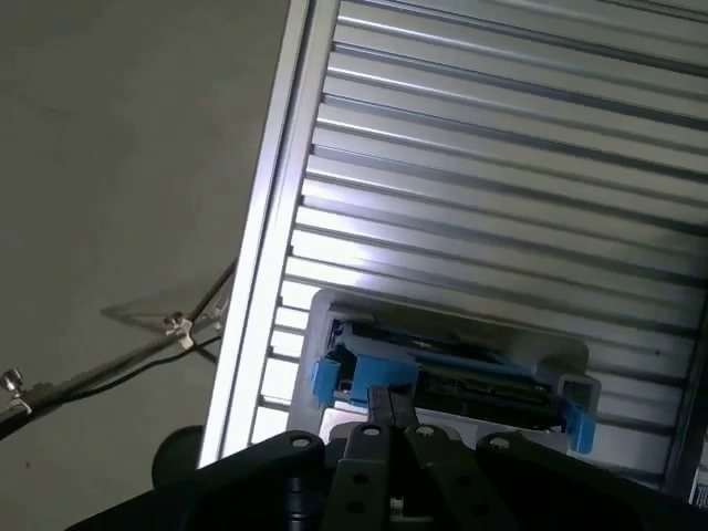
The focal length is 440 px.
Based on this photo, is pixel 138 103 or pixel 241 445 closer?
pixel 241 445

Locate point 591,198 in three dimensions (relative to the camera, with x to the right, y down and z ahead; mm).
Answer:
(185, -57, 338)

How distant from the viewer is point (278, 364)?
0.34 meters

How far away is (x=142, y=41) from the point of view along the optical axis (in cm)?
114.8

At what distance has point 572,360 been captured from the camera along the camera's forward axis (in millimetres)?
336

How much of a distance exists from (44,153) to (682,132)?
4.504 ft

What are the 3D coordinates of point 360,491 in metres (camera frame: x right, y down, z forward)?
(0.001, 0.045, 0.089)

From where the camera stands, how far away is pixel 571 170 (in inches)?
13.27

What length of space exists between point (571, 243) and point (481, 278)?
7.5 centimetres

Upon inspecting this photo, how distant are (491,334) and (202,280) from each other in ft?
3.17

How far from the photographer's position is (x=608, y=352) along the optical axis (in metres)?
0.34

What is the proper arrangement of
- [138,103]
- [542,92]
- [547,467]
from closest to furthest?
[547,467] < [542,92] < [138,103]

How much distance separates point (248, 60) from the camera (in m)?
1.14

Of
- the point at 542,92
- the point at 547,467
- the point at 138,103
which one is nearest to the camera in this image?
the point at 547,467

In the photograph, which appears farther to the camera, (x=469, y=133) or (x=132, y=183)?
(x=132, y=183)

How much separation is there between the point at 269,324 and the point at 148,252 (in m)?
0.95

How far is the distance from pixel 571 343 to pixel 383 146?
21.0 centimetres

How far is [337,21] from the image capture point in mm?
336

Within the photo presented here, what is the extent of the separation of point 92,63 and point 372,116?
116.3cm

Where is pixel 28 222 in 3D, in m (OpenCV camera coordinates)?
(-0.873, -0.131, 1.163)

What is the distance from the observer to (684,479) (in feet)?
1.06

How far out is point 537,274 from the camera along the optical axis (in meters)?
0.34
